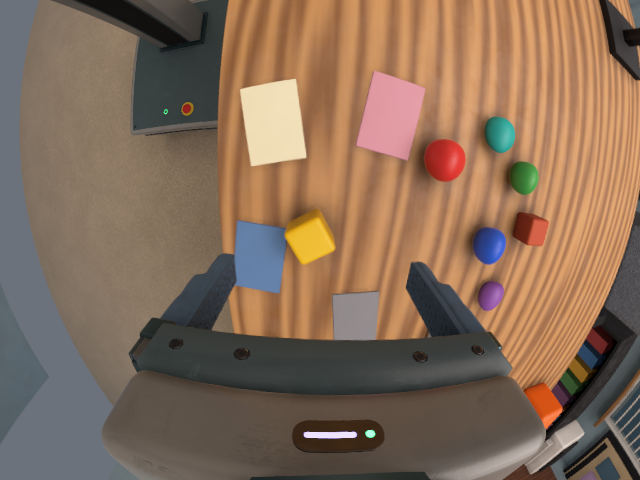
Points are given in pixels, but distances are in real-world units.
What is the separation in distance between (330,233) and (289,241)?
5.9 centimetres

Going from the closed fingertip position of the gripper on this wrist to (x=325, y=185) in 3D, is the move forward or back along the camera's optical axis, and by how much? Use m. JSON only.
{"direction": "forward", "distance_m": 0.195}

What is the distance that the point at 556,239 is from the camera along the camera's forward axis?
1.288 feet

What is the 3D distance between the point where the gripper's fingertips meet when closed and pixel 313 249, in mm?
173

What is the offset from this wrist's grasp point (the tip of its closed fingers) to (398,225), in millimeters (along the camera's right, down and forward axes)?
(115, -42, 217)

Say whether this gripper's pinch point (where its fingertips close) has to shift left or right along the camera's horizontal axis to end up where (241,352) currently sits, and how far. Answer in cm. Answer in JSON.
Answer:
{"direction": "left", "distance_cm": 2.3}

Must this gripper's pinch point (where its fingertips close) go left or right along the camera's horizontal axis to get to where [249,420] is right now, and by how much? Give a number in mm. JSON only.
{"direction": "left", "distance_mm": 17}

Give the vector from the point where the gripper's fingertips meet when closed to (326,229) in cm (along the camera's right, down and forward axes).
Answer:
(0.6, -3.4, 17.0)

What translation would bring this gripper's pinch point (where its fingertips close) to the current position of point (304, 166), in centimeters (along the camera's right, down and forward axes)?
(-2.3, -12.0, 18.5)

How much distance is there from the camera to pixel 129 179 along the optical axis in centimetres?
106.0

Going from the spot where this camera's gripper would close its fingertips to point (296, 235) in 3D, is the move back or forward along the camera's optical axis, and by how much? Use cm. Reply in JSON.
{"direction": "forward", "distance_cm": 16.6}

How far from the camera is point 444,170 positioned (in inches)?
11.72

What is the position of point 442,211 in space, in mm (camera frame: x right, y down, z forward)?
(188, -44, 372)

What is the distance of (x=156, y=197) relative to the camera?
110.0 cm

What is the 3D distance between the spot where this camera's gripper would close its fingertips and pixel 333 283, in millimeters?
256

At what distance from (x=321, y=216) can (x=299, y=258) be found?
62 mm

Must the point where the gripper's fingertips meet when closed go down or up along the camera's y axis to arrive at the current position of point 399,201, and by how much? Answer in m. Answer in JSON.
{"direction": "up", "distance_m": 0.076}

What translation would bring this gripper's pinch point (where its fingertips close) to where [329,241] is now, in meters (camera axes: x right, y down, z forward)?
(0.010, -0.018, 0.170)

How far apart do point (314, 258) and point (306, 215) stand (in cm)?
6.0

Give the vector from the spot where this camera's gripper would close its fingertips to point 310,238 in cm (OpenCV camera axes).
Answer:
(-1.4, -2.2, 16.7)
